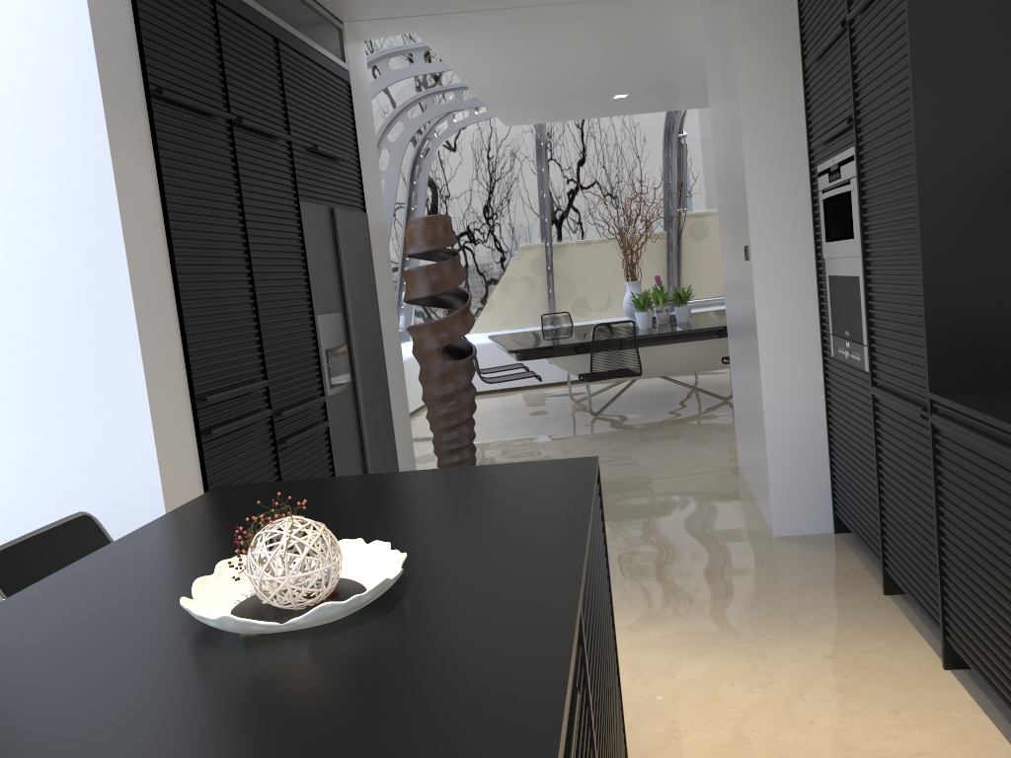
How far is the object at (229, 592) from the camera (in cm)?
134.3
